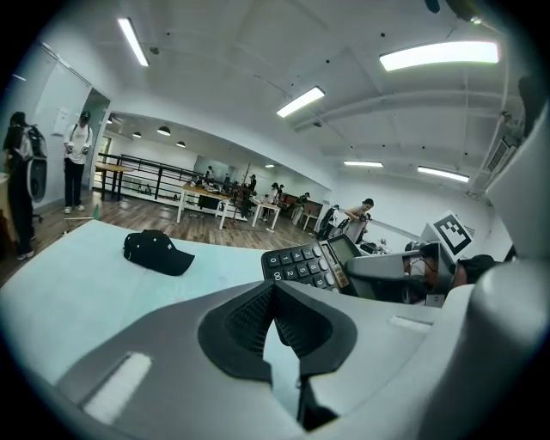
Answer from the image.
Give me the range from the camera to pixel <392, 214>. ~344.5 centimetres
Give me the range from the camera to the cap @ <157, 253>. ~35.8 centimetres
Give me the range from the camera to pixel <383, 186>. ~369.2 centimetres
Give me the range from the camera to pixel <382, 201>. ~370.6 centimetres
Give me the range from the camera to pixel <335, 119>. ~259.2 centimetres
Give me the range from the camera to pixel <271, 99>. ~260.0 centimetres
